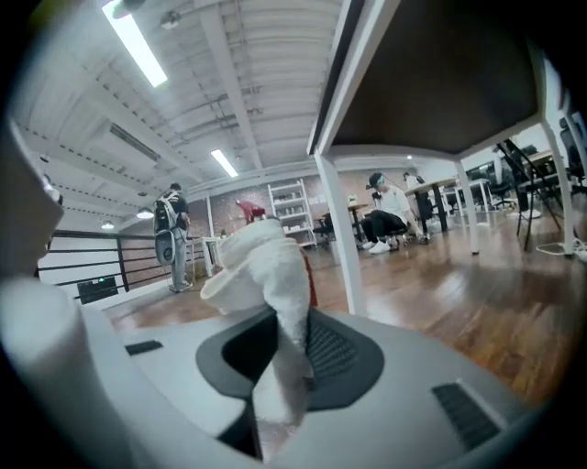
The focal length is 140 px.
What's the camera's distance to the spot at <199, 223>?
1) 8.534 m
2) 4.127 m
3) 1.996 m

2

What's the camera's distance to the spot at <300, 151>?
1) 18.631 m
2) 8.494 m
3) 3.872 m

3

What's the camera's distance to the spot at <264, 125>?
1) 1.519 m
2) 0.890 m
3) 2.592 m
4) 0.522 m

3

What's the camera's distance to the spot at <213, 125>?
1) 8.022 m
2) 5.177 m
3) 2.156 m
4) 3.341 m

3

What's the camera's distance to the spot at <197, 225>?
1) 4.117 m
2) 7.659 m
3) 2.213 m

1

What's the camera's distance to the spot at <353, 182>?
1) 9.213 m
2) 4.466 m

2

